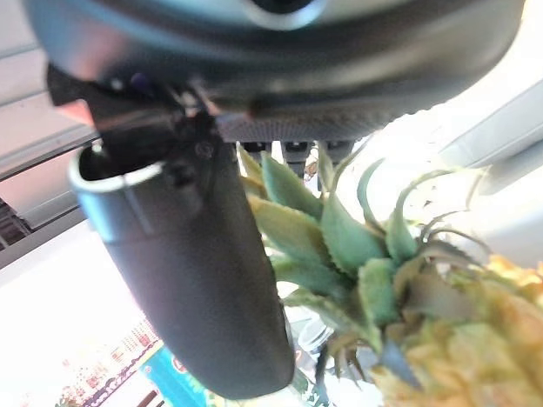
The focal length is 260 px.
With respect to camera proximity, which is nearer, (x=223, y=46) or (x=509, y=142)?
(x=223, y=46)

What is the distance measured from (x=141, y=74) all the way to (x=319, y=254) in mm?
92

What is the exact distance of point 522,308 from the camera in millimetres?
109

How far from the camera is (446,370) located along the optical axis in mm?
102

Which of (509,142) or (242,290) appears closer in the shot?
(242,290)

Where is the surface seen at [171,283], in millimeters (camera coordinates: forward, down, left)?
(63, 19, 25)

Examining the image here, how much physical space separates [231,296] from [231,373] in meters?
0.032

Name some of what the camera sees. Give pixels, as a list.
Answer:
- pineapple (402, 302)

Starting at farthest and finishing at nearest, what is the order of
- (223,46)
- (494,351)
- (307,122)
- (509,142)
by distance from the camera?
(509,142), (494,351), (307,122), (223,46)

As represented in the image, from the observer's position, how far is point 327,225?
4.56 inches

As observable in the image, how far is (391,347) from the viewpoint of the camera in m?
0.100

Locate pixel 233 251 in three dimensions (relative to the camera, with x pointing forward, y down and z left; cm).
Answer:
(6.6, 1.2, 1.0)

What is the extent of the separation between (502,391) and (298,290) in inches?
3.36

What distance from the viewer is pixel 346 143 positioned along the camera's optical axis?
3.97 inches

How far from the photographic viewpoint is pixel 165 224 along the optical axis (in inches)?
2.18

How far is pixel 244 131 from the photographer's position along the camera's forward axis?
7.1cm

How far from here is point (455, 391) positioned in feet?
0.331

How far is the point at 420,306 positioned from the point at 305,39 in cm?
10.7
